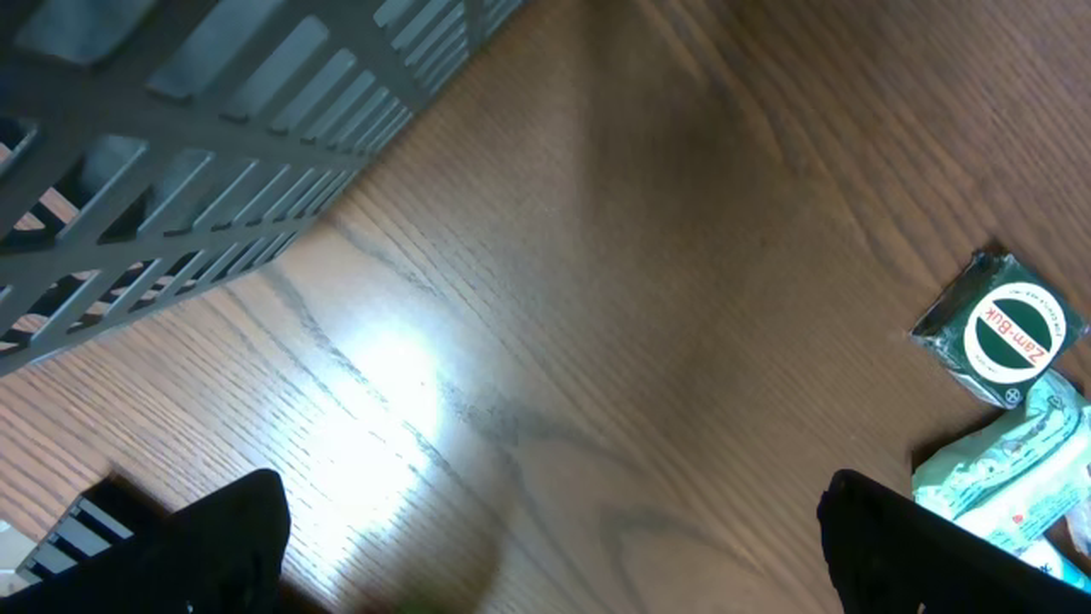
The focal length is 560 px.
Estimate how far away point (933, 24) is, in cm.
29.7
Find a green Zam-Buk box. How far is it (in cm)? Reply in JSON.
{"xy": [998, 324], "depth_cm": 29.7}
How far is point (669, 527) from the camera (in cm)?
33.3
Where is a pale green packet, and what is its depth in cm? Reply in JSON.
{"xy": [991, 457], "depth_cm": 30.5}
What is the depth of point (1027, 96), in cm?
30.4
